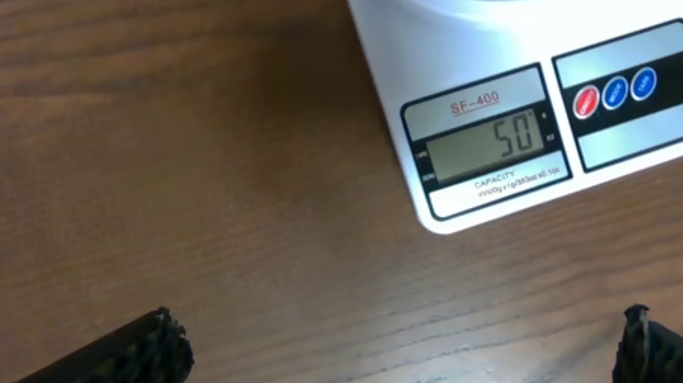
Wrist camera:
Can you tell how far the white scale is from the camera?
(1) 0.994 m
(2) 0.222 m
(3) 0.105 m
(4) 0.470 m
2
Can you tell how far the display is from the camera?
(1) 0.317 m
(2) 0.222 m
2
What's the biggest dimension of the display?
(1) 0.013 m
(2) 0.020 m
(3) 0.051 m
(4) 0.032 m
3
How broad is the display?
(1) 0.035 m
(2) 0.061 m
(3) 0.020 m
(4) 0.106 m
3
